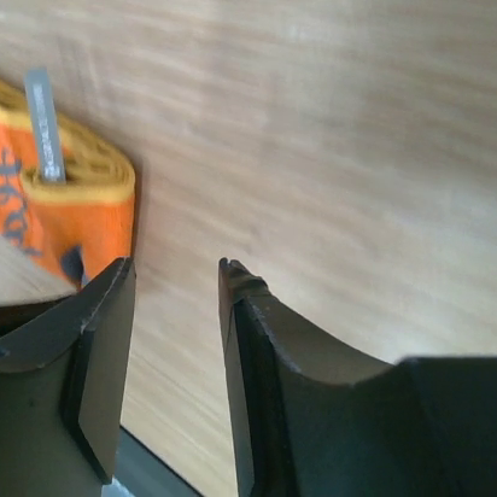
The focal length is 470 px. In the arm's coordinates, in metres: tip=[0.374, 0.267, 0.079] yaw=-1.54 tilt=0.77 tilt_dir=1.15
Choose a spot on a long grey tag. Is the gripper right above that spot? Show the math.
Long grey tag: at (39, 89)
Going straight down, the gripper lands at: (284, 186)
Error right in the picture ≈ -0.116 m
Error up in the picture ≈ 0.023 m
Picture right, in the arm's axes = (cos(yaw), sin(yaw)) = (cos(-1.54), sin(-1.54)) = (0.031, -1.000)
Picture up, in the arm's axes = (-sin(yaw), cos(yaw)) = (1.000, 0.031)
Move = error right · picture right + error up · picture up = -0.116 · (0.031, -1.000) + 0.023 · (1.000, 0.031) = (0.019, 0.117) m
Target = tip + move = (0.374, 0.267) + (0.019, 0.117) = (0.393, 0.384) m
Distance to move = √(0.019² + 0.117²) = 0.119 m
Lined up (within 0.02 m)? 0.119 ≥ 0.02, so no
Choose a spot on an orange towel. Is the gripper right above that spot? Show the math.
Orange towel: at (70, 226)
Going straight down, the gripper lands at: (284, 186)
Error right in the picture ≈ -0.109 m
Error up in the picture ≈ -0.054 m
Picture right, in the arm's axes = (cos(yaw), sin(yaw)) = (cos(-1.54), sin(-1.54)) = (0.031, -1.000)
Picture up, in the arm's axes = (-sin(yaw), cos(yaw)) = (1.000, 0.031)
Move = error right · picture right + error up · picture up = -0.109 · (0.031, -1.000) + (-0.054) · (1.000, 0.031) = (-0.057, 0.107) m
Target = tip + move = (0.374, 0.267) + (-0.057, 0.107) = (0.317, 0.374) m
Distance to move = √((-0.057)² + 0.107²) = 0.121 m
Lined up (within 0.02 m)? 0.121 ≥ 0.02, so no
